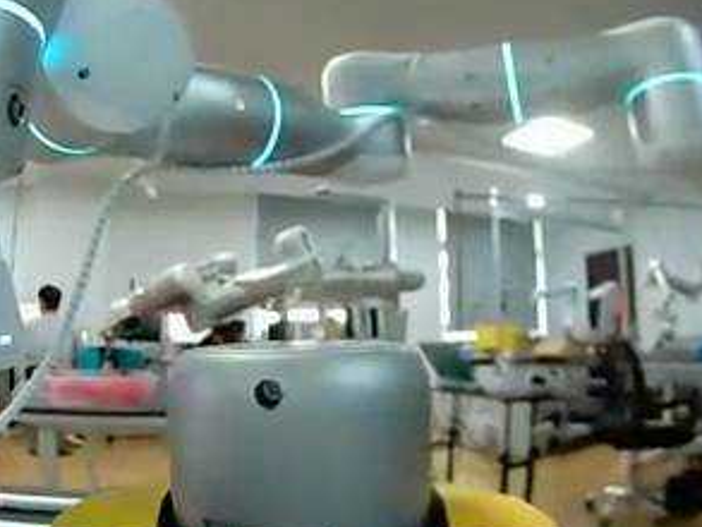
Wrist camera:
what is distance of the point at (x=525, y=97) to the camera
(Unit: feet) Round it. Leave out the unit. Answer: 2
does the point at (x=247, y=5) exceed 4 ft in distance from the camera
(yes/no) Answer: yes
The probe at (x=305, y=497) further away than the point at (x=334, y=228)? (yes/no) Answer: no
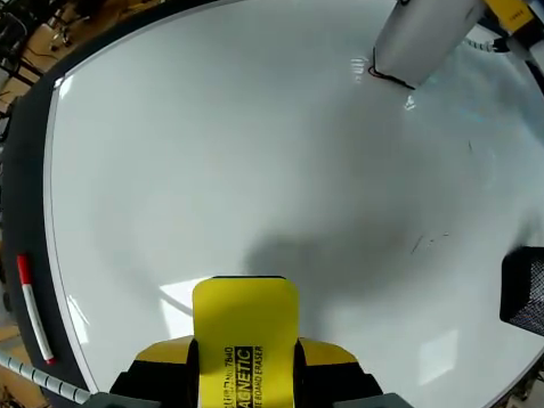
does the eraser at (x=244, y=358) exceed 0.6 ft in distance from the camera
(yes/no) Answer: no
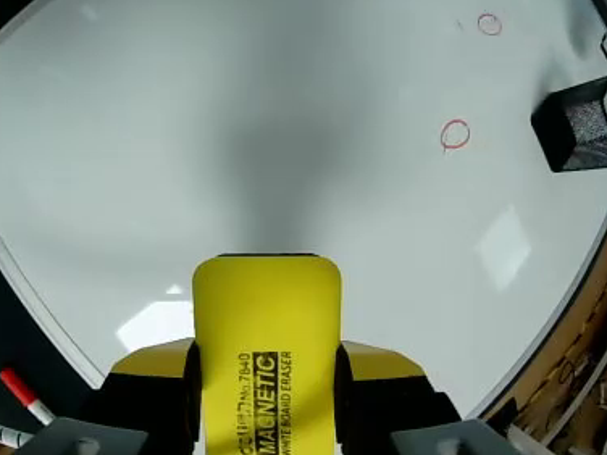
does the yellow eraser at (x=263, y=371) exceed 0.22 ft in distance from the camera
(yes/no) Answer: yes
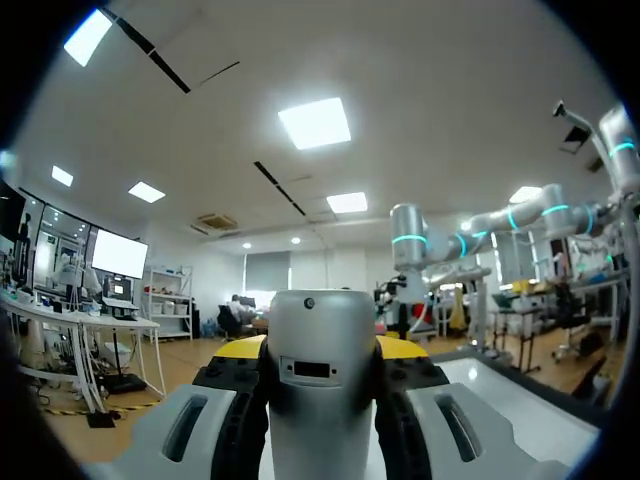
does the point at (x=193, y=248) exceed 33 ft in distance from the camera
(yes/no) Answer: no
